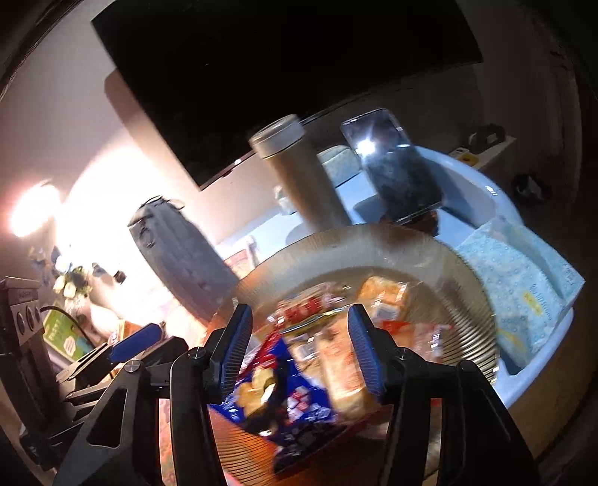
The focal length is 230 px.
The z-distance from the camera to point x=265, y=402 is 138 mm.
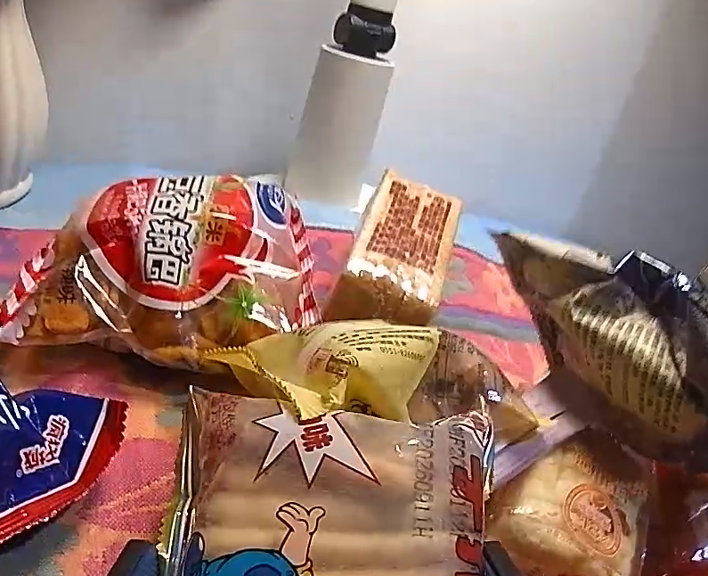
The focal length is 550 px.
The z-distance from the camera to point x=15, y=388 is 164 mm.
